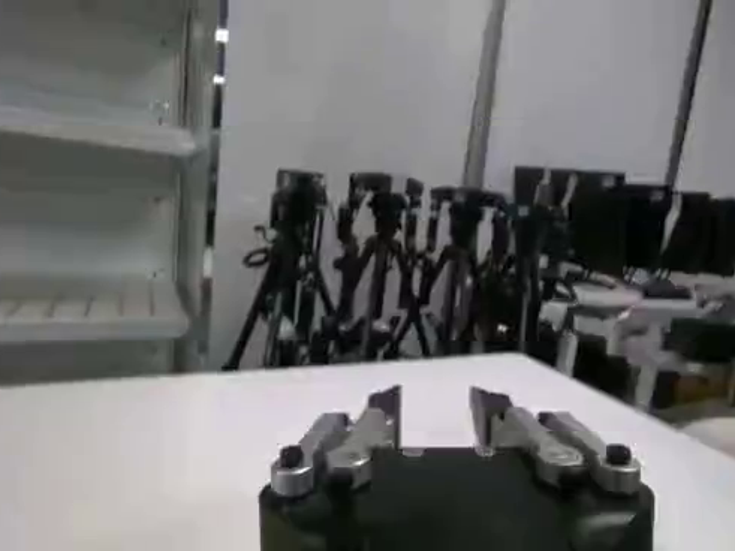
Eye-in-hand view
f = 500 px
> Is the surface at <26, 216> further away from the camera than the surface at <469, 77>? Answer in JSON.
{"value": false}
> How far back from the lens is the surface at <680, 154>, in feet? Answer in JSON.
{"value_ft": 8.3}
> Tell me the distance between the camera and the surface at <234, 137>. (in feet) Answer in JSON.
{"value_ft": 5.1}
